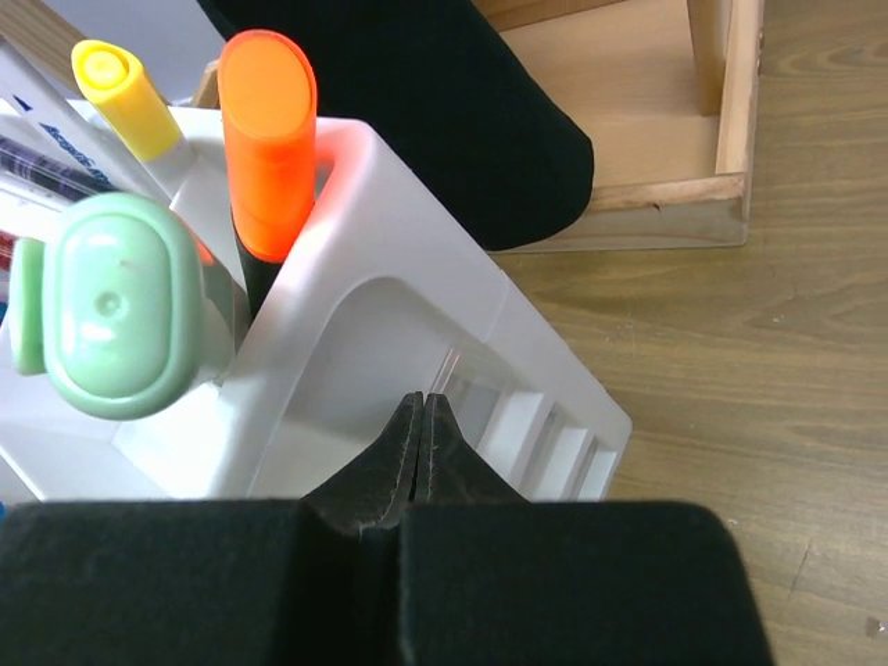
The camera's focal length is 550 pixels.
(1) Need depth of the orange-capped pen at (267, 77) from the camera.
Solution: Maybe 8.7 centimeters.
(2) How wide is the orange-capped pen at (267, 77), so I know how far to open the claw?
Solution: roughly 1.5 centimeters
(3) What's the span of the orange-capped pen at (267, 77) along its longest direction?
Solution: That's around 4.2 centimeters.
